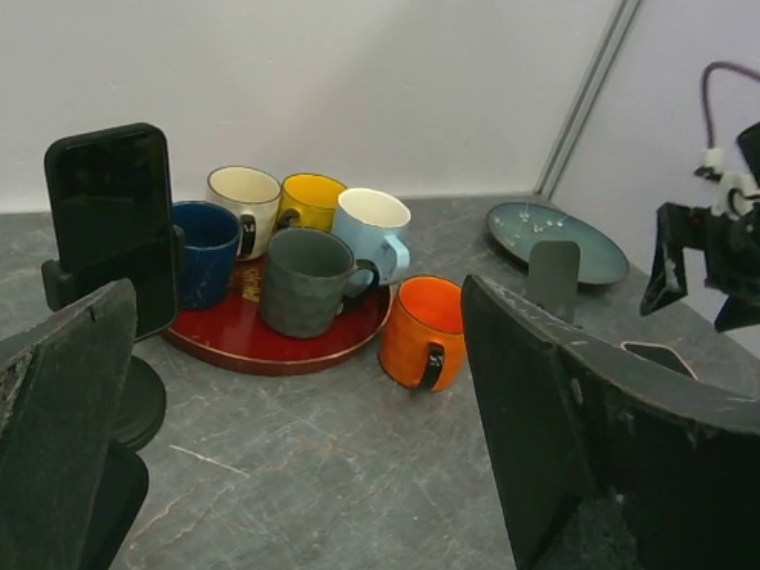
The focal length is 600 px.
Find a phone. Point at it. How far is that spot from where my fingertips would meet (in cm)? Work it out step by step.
Where the fingertips would meet: at (297, 290), depth ~ 14.9 cm
Phone: at (106, 175), depth ~ 35.6 cm
Forward = object depth - fingertip depth = 35.6 - 14.9 = 20.7 cm
Right of the fingertips ~ -11.6 cm
Down from the fingertips ~ -4.2 cm
Straight-line distance = sqrt(forward**2 + right**2 + down**2) = sqrt(20.7**2 + (-11.6)**2 + (-4.2)**2) = 24.1 cm
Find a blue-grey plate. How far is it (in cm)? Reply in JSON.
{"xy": [518, 224], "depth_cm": 94.0}
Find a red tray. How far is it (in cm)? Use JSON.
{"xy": [226, 336], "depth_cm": 60.8}
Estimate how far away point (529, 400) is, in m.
0.104
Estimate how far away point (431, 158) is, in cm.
98.7
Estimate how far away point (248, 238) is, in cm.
66.3
